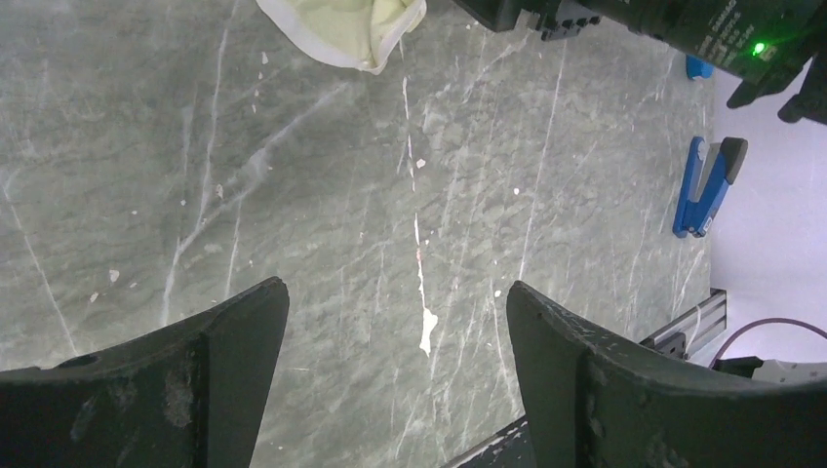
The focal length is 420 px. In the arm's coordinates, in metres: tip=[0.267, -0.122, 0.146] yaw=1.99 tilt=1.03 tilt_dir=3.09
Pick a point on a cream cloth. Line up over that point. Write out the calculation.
Cream cloth: pixel (345, 31)
Spot straight below the gripper: (269, 260)
Offset right in the picture ≈ 0.046 m
Offset up in the picture ≈ 0.150 m
Picture right, in the arm's axes = (cos(yaw), sin(yaw)) = (cos(1.99), sin(1.99)) = (-0.407, 0.913)
Picture up, in the arm's axes = (-sin(yaw), cos(yaw)) = (-0.913, -0.407)
Move = offset right · picture right + offset up · picture up = 0.046 · (-0.407, 0.913) + 0.150 · (-0.913, -0.407) = (-0.156, -0.019) m
New position = tip + move = (0.267, -0.122) + (-0.156, -0.019) = (0.111, -0.141) m
Distance to move = √((-0.156)² + (-0.019)²) = 0.157 m
Lined up before the move (within 0.02 m)? 0.157 ≥ 0.02, so no
